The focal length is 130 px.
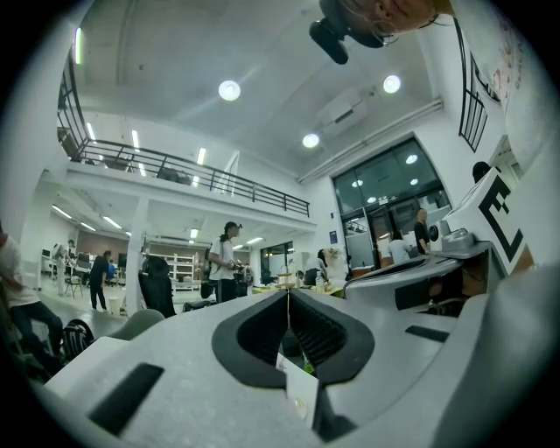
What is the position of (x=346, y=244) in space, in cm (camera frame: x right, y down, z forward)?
(233.7, 76.5, 459.8)

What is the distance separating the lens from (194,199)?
2.738m

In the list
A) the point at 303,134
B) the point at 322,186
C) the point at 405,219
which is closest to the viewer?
the point at 405,219

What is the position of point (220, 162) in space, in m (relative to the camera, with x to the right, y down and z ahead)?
(-2.774, -2.692, 5.131)

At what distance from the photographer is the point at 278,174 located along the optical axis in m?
5.365

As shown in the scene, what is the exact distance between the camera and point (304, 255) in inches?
207.32

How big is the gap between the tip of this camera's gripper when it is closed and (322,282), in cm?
147.0

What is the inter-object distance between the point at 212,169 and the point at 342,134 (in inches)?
196.58

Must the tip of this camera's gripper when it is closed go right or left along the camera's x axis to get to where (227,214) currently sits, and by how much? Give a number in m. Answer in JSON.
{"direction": "left", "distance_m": 1.450}

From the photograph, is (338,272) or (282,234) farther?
(282,234)

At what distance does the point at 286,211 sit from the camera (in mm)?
4549

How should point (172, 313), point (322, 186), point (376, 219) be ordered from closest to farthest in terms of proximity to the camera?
1. point (172, 313)
2. point (376, 219)
3. point (322, 186)

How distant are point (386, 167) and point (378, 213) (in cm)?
173.5

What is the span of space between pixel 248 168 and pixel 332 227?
12.389 ft

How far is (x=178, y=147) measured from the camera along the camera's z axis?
3943 mm

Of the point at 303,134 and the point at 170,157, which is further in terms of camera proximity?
the point at 303,134

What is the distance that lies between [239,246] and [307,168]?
16.178 ft

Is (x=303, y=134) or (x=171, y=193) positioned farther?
(x=303, y=134)

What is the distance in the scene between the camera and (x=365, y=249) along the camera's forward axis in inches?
159.33

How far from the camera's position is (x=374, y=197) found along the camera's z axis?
4.086m

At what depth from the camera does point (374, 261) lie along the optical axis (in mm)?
3657

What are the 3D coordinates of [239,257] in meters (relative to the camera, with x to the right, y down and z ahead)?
(-2.129, 1.620, 6.047)

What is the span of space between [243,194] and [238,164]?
115.6cm

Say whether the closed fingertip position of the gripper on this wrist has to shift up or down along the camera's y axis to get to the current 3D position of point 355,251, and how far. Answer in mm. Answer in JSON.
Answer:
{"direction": "down", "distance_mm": 927}

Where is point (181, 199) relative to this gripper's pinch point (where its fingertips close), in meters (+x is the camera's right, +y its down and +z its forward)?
(-2.316, -0.597, 2.420)

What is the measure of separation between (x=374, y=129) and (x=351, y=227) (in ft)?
12.347

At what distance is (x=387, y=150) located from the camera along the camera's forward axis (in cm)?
379.4
